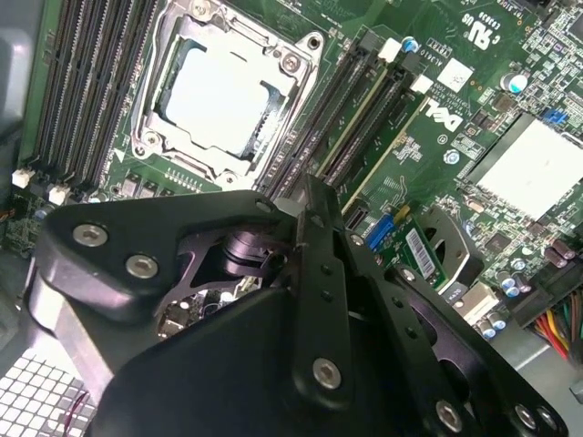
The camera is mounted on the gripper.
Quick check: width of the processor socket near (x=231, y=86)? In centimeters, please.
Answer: Edge to edge, the processor socket near (x=231, y=86) spans 7.3 cm.
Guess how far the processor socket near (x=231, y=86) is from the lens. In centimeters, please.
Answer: The depth of the processor socket near (x=231, y=86) is 17.4 cm.
